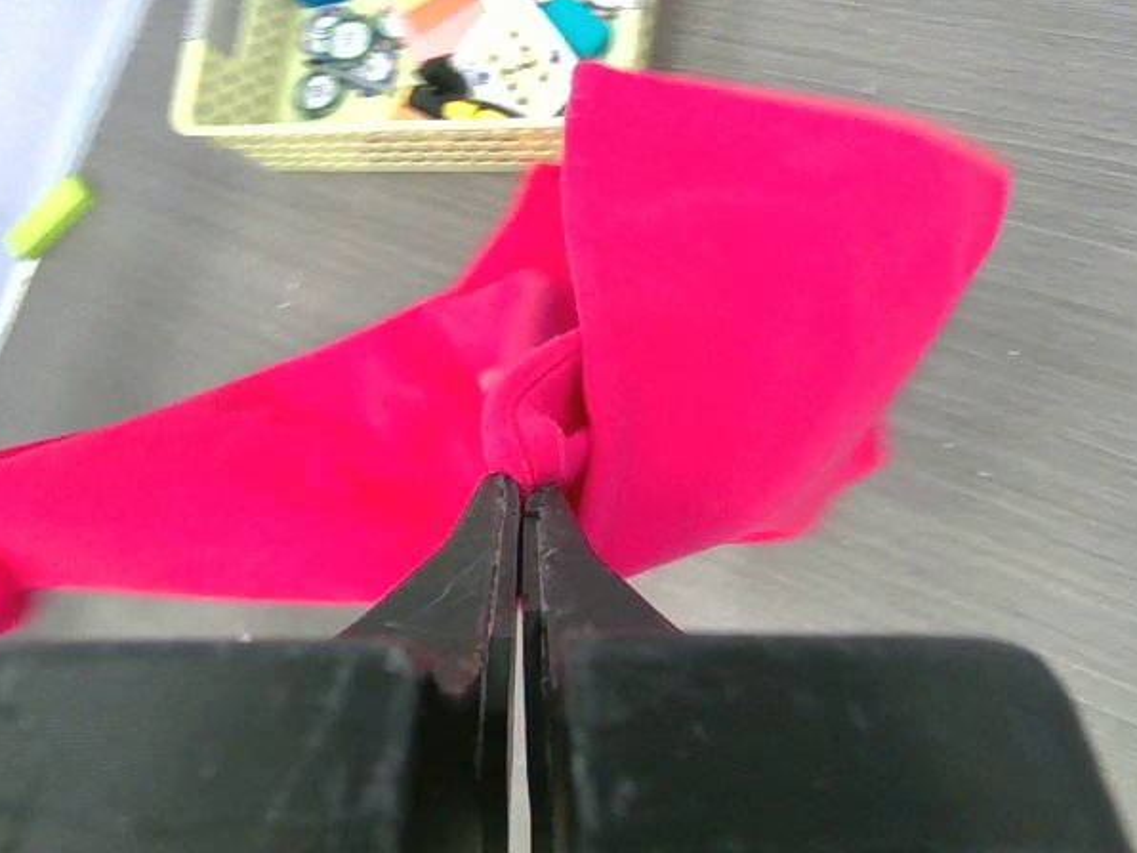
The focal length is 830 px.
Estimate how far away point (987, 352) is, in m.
0.42
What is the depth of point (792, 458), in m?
0.19
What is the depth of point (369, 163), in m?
0.55
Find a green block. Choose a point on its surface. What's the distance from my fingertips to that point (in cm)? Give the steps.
Where the fingertips would meet: at (521, 491), depth ≈ 14.9 cm
Green block: at (71, 199), depth ≈ 63.7 cm
Ahead = object depth - fingertip depth = 63.7 - 14.9 = 48.8 cm
Right of the fingertips ≈ -36.1 cm
Down from the fingertips ≈ -17.1 cm
Total distance = √(ahead² + right² + down²) = √(48.8² + (-36.1)² + (-17.1)²) = 63.1 cm
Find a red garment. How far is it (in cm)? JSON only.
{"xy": [716, 413], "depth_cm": 17.4}
